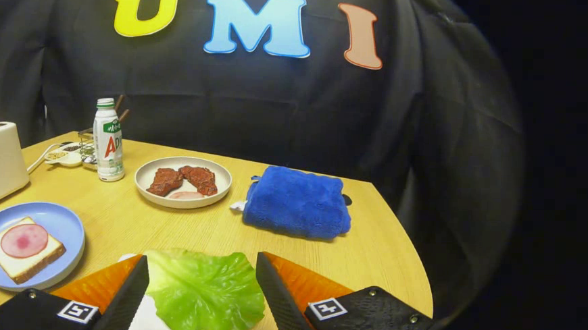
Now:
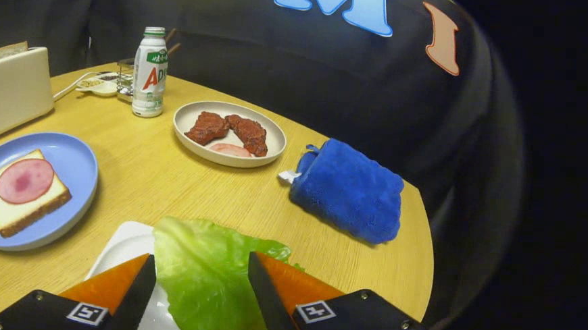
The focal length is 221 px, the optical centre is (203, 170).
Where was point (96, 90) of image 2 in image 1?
[63, 161]
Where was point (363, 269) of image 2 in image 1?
[327, 261]
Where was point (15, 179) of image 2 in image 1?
[16, 240]
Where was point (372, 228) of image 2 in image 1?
[320, 226]
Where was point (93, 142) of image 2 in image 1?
[73, 207]
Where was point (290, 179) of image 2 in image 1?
[240, 207]
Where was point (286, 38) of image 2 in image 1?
[216, 86]
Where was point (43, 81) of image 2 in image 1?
[16, 154]
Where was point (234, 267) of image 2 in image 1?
[204, 280]
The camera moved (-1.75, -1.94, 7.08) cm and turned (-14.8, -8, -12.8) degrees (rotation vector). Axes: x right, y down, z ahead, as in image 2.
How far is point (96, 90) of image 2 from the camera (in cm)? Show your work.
Same point in image 1: (63, 161)
Lens distortion: too large to triangulate
Depth ≈ 47.1 cm
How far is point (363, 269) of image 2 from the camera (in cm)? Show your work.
Same point in image 1: (327, 261)
Lens distortion: too large to triangulate
Depth ≈ 20.2 cm
